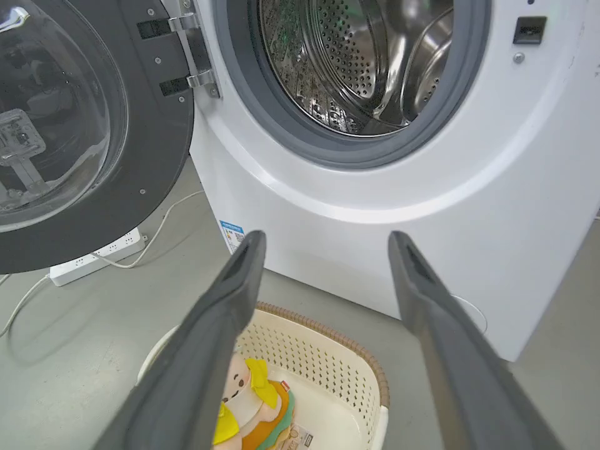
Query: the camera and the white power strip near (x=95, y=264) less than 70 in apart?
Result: Yep
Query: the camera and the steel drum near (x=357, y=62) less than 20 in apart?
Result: Nope
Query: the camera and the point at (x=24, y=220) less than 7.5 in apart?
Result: Nope
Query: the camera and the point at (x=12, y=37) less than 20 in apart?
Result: Yep
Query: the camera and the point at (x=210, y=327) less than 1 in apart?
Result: Nope
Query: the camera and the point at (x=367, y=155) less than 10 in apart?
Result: Nope
